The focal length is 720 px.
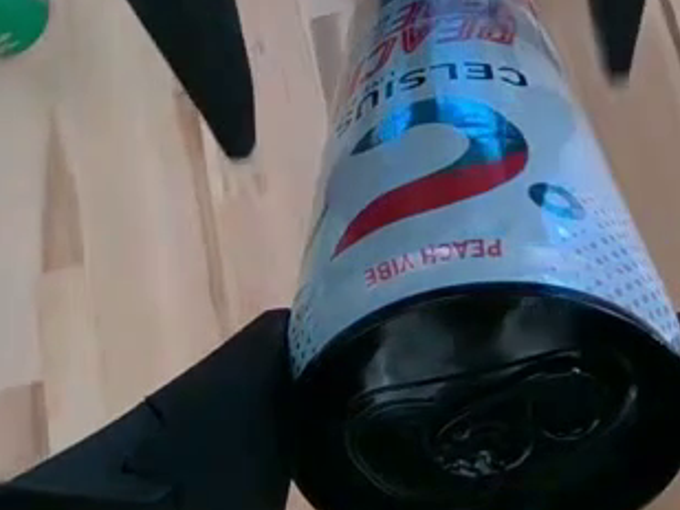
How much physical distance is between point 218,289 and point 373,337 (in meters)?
0.407

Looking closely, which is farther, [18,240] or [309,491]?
[18,240]

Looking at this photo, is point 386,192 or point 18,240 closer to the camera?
point 386,192

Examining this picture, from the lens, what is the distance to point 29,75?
541mm

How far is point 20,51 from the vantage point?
0.542 m

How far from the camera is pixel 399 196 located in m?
0.096

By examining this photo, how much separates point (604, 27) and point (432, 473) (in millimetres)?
91

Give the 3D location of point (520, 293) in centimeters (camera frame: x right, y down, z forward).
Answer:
(2.1, 0.4, 8.0)

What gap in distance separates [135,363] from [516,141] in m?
0.427

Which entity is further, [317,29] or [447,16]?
[317,29]

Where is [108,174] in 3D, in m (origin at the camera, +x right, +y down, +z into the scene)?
(-0.157, -0.056, 0.514)

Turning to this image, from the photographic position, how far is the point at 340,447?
9.2 centimetres

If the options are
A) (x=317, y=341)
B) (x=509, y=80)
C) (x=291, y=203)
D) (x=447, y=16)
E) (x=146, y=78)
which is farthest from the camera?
(x=146, y=78)

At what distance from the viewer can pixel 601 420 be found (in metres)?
0.088

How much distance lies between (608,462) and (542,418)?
13 mm

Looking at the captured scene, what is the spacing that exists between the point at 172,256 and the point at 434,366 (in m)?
0.427

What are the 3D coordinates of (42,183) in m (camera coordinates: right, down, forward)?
(-0.205, -0.051, 0.525)

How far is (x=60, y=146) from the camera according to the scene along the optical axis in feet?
1.728

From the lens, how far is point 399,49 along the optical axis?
0.440 ft

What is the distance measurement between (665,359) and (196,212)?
1.427ft

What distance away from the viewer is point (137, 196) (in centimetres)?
50.6

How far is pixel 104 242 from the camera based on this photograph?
0.507m

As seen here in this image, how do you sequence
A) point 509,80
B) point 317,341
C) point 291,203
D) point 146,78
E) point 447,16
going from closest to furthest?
point 317,341
point 509,80
point 447,16
point 291,203
point 146,78
